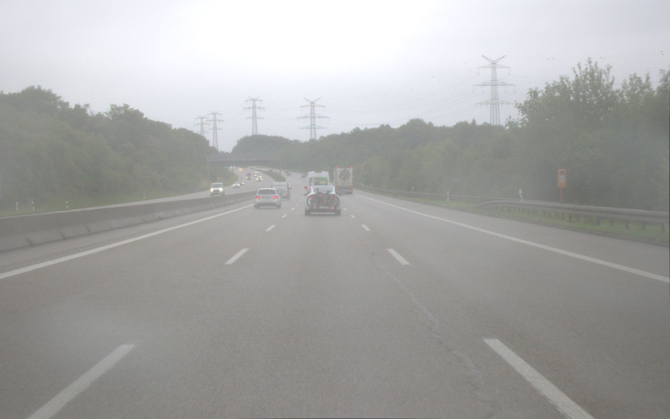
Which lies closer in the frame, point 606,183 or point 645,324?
point 645,324

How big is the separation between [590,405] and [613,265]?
50.2ft

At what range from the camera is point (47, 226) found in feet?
106

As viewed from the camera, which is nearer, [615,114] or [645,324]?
[645,324]

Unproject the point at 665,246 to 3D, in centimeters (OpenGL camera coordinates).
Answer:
(860, -105, -3090)

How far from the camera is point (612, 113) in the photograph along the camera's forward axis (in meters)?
65.4

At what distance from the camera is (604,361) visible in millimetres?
10668

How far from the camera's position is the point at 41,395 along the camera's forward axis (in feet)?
28.9

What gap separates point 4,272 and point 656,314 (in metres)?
12.0

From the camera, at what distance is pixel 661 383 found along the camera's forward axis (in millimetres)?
9509

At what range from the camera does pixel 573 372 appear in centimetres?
996

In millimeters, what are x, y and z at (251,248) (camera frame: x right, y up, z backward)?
(-2021, -1067, -29593)

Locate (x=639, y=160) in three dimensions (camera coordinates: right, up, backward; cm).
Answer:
(1415, 205, -5510)

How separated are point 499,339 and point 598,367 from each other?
6.45 ft

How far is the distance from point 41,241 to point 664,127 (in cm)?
2798

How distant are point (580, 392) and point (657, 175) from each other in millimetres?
44995

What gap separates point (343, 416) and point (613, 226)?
33236 millimetres

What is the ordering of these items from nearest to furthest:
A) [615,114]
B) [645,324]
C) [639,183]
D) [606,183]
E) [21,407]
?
[21,407]
[645,324]
[639,183]
[606,183]
[615,114]

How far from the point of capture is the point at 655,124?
5501 centimetres

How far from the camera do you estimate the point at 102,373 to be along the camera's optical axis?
32.5 ft

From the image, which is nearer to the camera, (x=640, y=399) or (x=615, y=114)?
(x=640, y=399)

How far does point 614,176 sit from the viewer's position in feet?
195

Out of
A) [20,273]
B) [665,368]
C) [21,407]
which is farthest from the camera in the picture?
[20,273]
